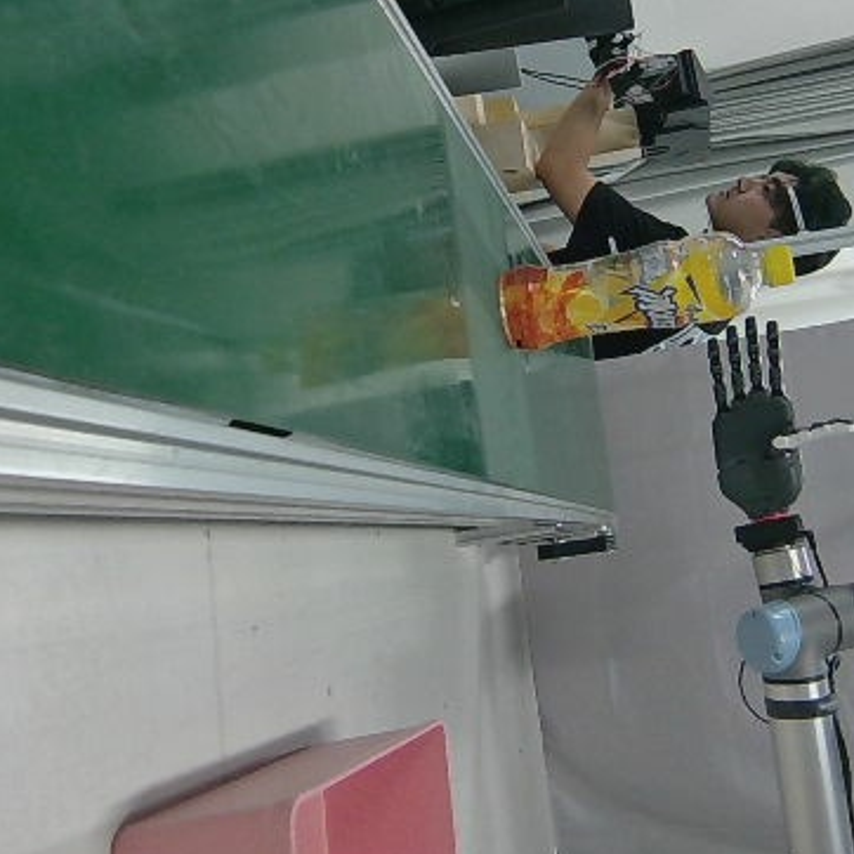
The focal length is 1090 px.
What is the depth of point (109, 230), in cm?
24.7
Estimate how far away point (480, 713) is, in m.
1.386
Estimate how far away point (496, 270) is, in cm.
84.3
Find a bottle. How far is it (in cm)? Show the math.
Position in the image: (678, 298)
Edge pixels: (641, 245), (653, 327)
Size in pixels = sqrt((653 - 641)^2 + (327 - 245)^2) = 83 px
Physical size ≈ 6.7 cm
Distance from the camera = focal length * physical size / size in pixels = 1090 * 6.7 / 83 = 88.0 cm
